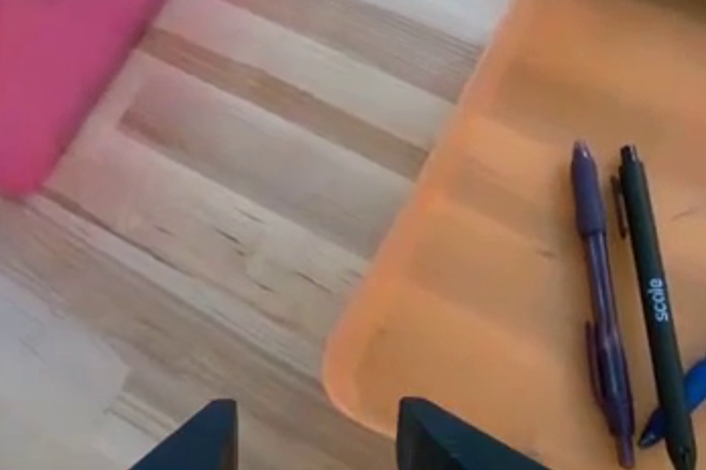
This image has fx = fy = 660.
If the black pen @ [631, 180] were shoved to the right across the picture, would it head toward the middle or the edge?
the edge
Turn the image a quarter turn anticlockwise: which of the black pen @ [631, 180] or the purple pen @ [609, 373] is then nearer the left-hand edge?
the black pen
